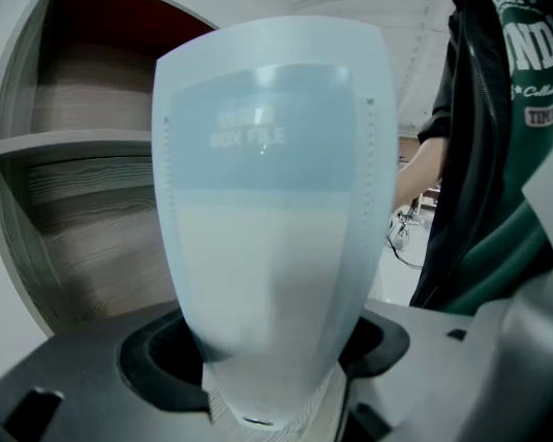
Measured from the camera, point (x=192, y=253) is 6.2 centimeters away.
Taking depth into account, point (x=221, y=305) and point (x=192, y=253) are 2.9 centimeters apart.
From the lens, point (x=274, y=322) is about 6.7 centimeters away.
A straight line from point (x=213, y=307) to point (x=274, y=322) would be 3.1 centimeters long.
Taking depth into account, point (x=203, y=308) and point (x=319, y=312) are 5.8 centimeters apart.
